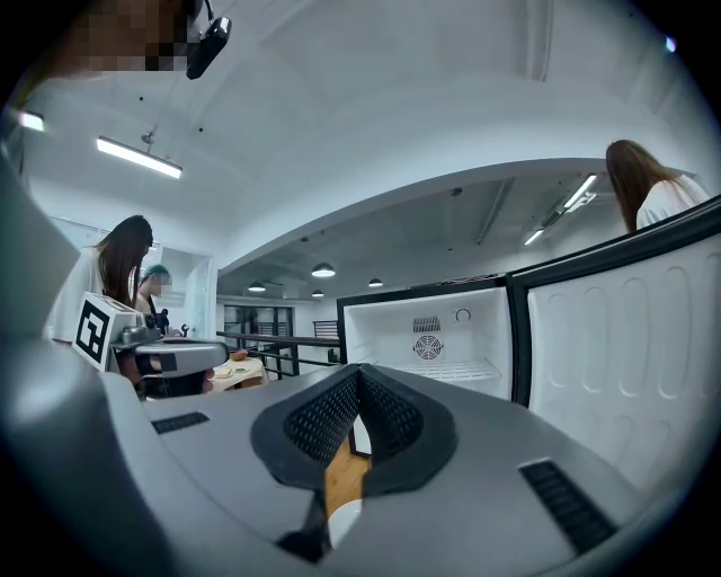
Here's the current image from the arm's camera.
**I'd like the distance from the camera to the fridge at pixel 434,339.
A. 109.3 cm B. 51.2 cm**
B

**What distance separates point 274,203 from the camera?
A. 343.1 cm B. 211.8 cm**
B

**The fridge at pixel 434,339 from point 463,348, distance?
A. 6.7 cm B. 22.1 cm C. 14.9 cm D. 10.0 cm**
D

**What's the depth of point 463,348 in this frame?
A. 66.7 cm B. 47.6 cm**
B

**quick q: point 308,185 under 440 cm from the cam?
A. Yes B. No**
A

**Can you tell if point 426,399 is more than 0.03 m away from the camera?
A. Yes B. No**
A

